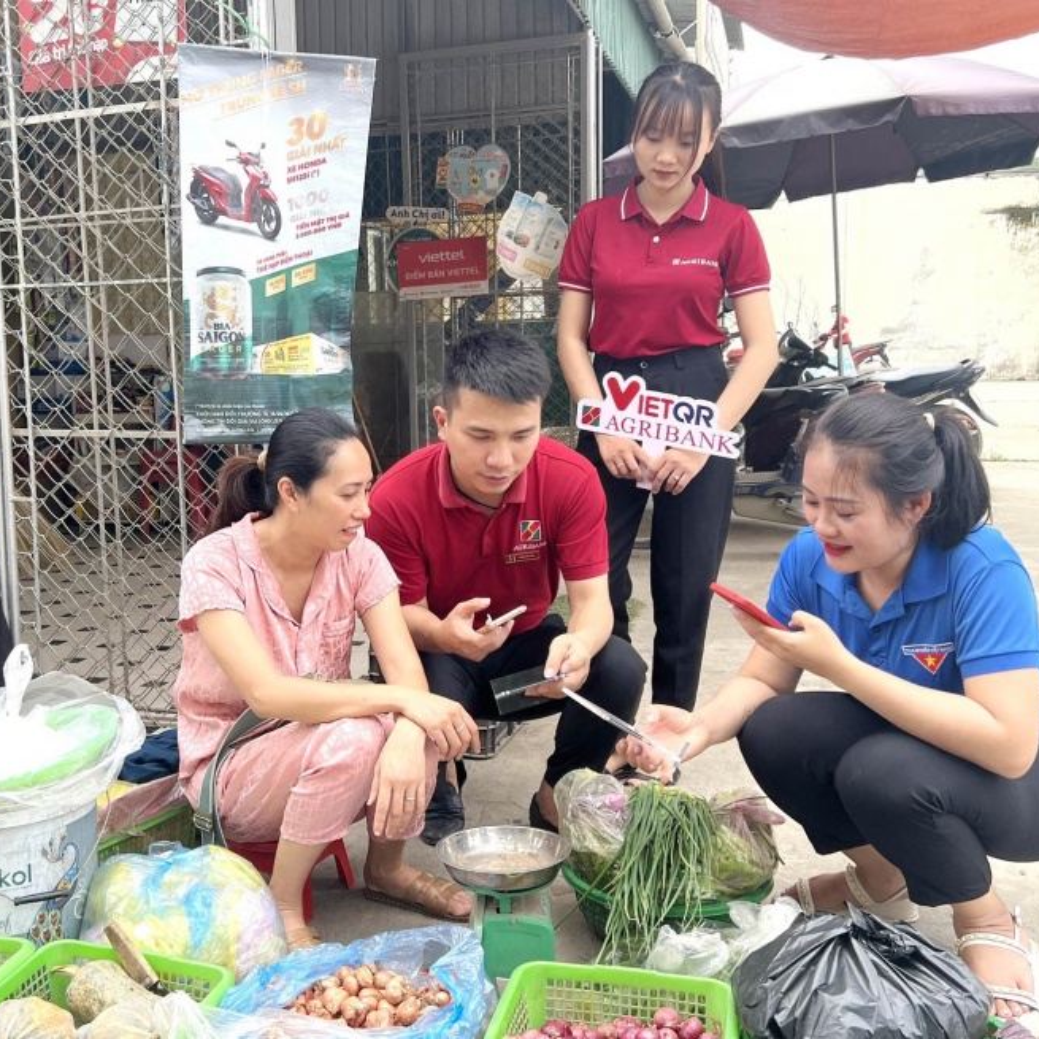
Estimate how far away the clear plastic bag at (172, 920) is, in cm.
212.3
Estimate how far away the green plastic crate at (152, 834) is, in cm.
260.2
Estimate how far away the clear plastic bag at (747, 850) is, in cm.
228.1
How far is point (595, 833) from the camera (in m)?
2.354
